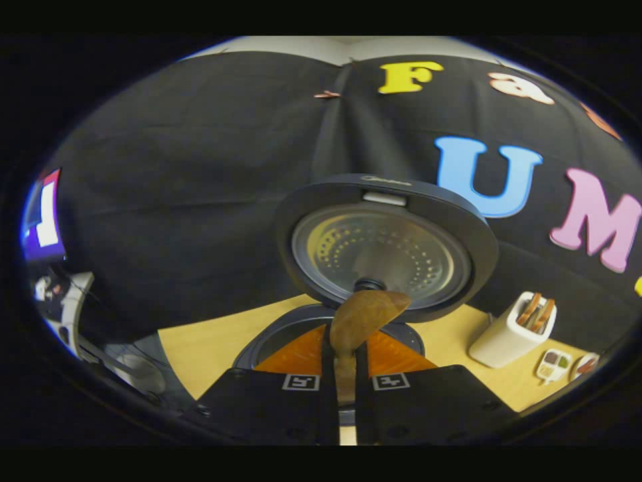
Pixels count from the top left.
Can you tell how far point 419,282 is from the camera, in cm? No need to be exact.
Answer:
About 20 cm
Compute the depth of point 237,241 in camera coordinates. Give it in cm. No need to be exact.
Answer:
About 67 cm
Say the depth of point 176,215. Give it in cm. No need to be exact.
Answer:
About 54 cm
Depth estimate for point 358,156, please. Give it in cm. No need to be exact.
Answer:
About 66 cm
